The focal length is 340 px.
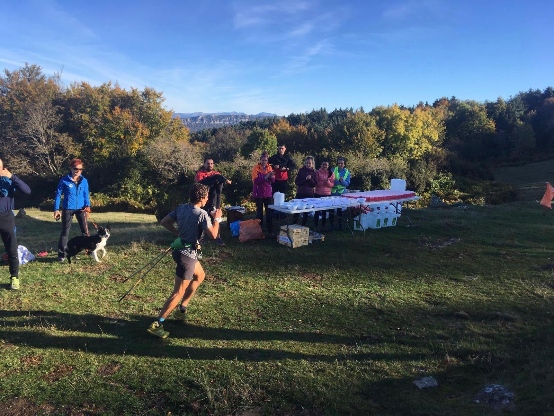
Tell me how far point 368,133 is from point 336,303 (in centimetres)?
3412

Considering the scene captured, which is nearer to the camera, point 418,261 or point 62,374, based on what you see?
point 62,374

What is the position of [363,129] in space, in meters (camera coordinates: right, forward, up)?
(9.40, 36.75, 8.53)

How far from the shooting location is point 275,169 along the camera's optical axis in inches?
319

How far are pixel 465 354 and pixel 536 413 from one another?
1.10 meters

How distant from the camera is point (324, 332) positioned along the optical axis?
13.2 ft

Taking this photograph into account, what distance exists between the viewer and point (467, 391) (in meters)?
2.92

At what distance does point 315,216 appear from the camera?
8562mm

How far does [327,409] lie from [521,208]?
581 inches

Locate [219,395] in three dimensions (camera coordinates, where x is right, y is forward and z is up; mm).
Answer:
(-468, 2760, -1526)

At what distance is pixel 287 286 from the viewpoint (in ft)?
17.6

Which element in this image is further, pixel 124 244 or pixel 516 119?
pixel 516 119

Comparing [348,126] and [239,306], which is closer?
[239,306]

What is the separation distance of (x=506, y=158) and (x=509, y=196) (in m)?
26.4

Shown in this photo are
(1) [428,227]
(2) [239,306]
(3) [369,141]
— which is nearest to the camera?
(2) [239,306]

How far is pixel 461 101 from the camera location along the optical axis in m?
68.8

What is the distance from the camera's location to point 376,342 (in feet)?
12.4

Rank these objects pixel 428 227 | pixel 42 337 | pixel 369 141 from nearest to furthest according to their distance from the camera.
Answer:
pixel 42 337 < pixel 428 227 < pixel 369 141

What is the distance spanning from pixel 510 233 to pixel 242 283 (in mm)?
7394

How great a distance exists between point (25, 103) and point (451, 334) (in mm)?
42670

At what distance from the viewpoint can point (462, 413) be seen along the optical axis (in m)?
2.58

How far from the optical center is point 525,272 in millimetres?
5980

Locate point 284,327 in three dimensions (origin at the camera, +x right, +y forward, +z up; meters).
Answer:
(0.09, 4.12, -1.45)
